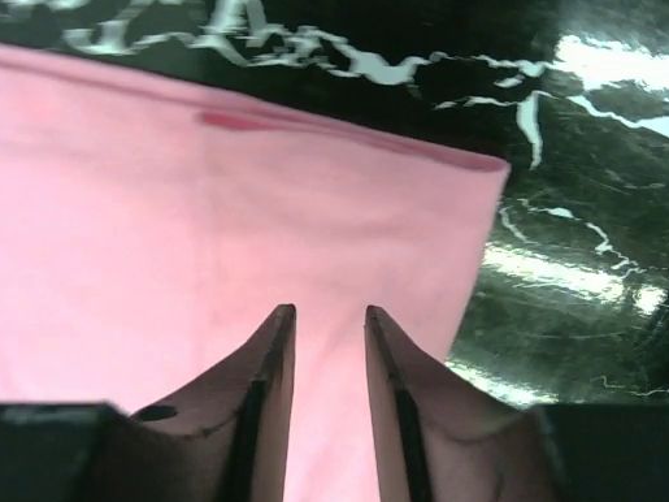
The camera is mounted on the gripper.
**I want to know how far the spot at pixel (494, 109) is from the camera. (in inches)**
6.2 in.

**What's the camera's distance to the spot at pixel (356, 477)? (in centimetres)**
24.4 cm.

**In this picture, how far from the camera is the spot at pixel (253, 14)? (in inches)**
6.5 in.

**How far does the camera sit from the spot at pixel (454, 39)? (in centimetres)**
15.2 cm.

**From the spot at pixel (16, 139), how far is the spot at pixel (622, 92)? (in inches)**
9.0 in.

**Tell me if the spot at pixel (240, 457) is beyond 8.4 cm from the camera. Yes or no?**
No.

